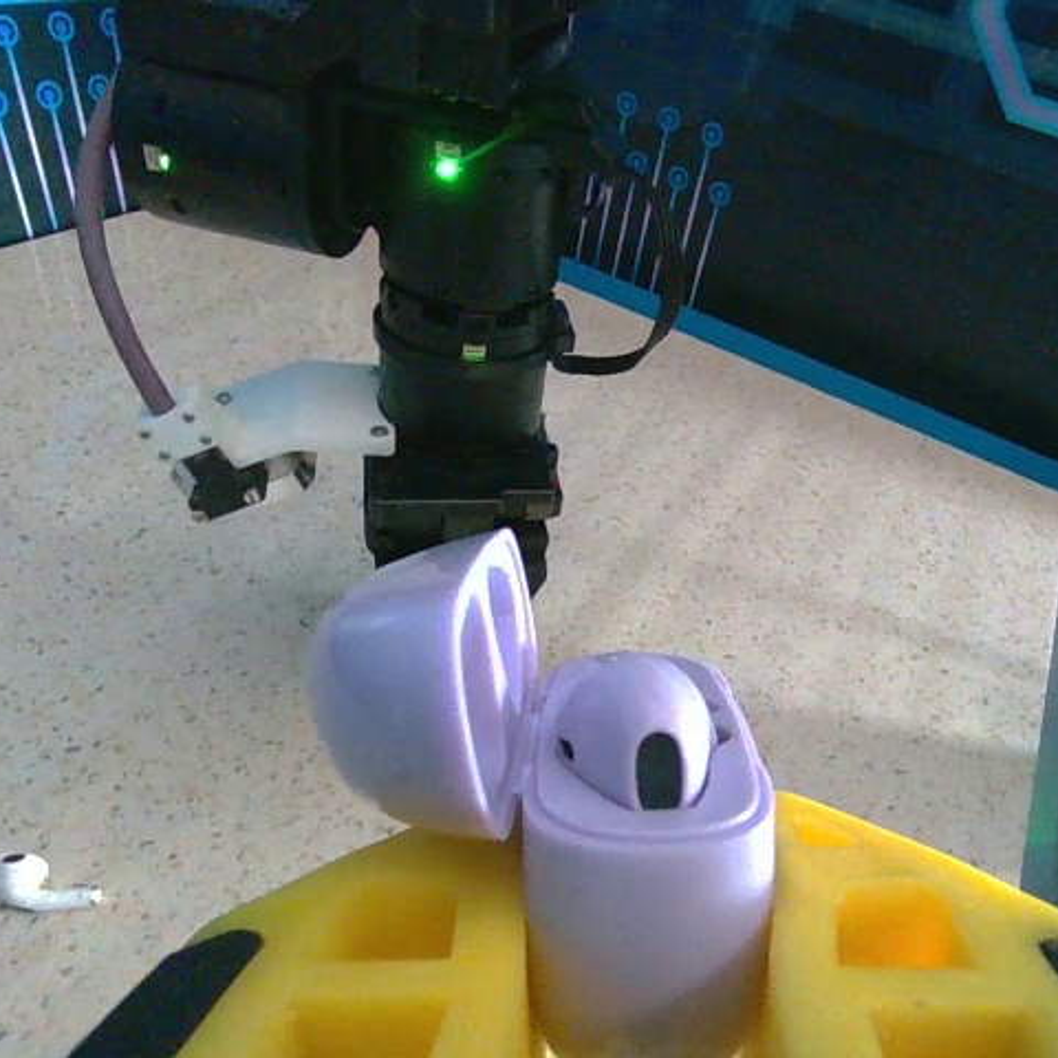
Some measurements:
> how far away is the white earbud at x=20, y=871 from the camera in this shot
10.6 in.
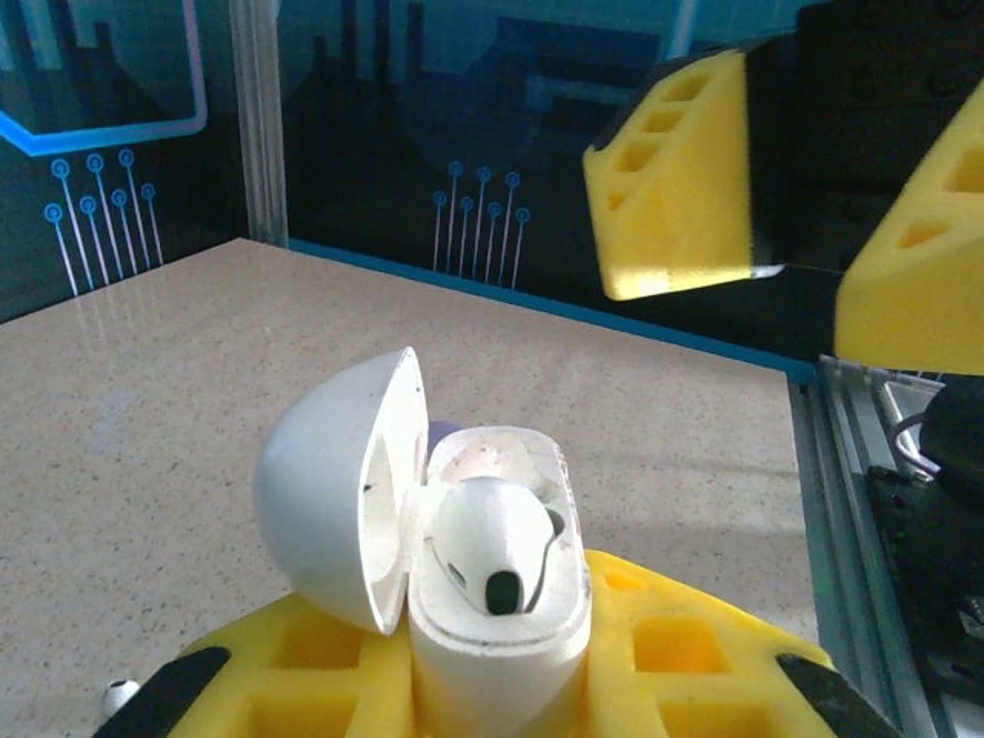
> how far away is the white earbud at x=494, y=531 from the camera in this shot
2.5 in.
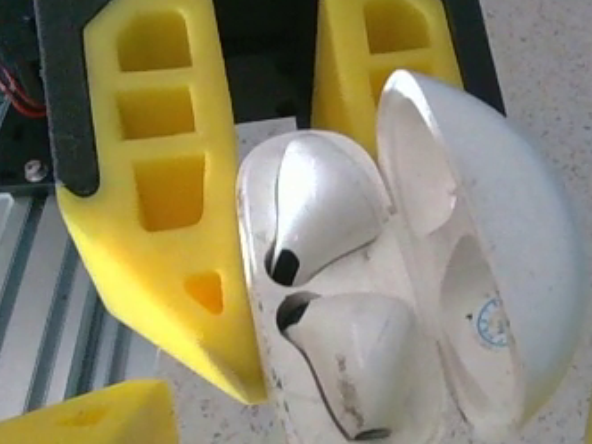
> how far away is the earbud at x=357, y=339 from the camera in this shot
3.1 in.
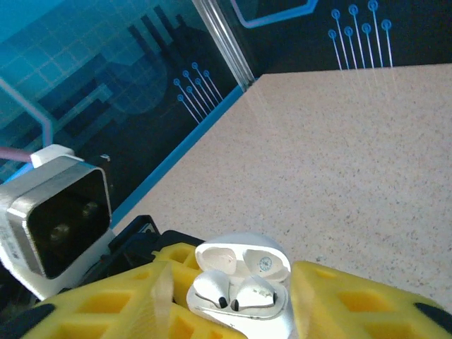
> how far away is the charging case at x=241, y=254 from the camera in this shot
5.1 in.
